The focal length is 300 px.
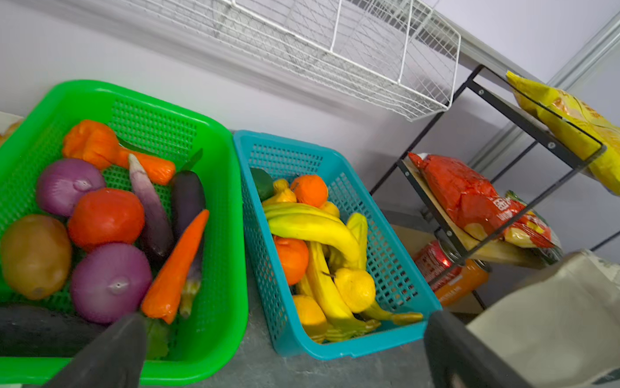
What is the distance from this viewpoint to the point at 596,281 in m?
0.46

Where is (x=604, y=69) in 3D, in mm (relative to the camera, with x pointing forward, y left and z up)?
(677, -619, 251)

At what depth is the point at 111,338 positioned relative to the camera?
79mm

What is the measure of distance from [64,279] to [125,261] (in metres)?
0.06

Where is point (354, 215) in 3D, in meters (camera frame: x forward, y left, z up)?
(0.532, -0.073, -0.032)

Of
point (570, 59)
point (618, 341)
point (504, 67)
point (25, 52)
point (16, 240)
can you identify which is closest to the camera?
point (16, 240)

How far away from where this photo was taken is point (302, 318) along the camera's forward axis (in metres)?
0.39

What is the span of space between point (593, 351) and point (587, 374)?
0.103 feet

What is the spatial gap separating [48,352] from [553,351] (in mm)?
622

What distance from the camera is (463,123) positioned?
2.457ft

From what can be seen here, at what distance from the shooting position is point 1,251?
0.26m

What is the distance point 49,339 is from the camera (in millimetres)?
250

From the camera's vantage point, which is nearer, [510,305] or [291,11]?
[291,11]

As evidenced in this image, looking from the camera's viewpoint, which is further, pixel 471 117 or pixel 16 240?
pixel 471 117

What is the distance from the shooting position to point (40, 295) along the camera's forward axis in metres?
0.27

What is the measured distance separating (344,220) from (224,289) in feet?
1.07

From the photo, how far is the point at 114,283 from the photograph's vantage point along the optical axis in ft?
0.93

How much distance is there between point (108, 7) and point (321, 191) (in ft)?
1.38

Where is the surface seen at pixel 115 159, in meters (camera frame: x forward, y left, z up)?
(0.409, 0.290, 0.048)

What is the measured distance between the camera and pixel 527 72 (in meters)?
0.66

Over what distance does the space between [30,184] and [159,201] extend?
0.477 feet

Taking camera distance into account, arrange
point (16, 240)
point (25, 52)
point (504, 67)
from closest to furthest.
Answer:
1. point (16, 240)
2. point (25, 52)
3. point (504, 67)

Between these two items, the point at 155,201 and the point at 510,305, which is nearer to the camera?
the point at 155,201
